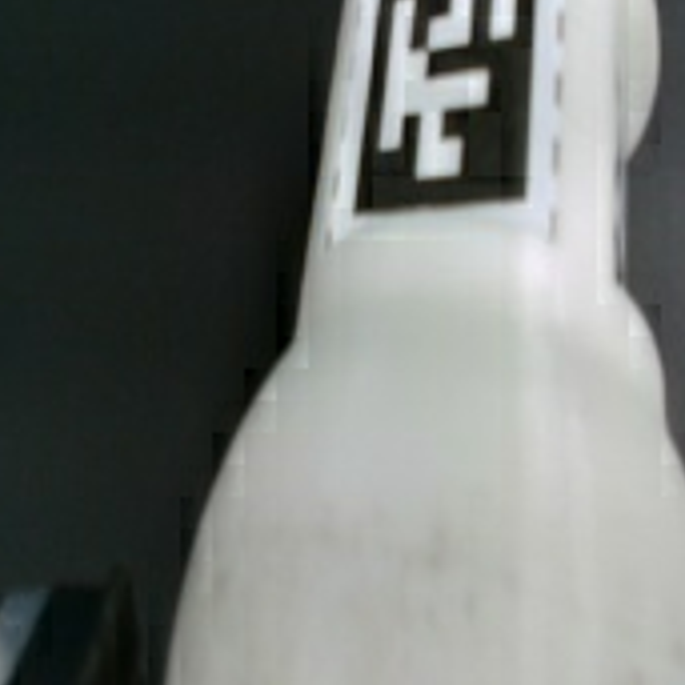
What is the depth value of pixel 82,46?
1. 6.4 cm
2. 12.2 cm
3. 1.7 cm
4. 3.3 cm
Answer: 2. 12.2 cm
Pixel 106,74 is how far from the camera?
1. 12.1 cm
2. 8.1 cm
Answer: 1. 12.1 cm
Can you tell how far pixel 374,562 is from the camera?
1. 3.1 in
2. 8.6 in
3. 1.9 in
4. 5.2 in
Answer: 3. 1.9 in
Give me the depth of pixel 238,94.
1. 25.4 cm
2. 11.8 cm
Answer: 2. 11.8 cm
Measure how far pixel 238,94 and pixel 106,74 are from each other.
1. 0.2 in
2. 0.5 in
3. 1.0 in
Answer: 3. 1.0 in
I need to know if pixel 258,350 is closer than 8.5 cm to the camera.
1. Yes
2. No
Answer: 2. No
